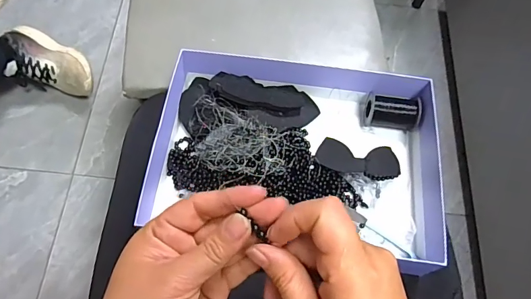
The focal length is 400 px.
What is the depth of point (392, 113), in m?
0.455
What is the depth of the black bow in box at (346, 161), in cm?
45.4
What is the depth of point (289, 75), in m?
0.416
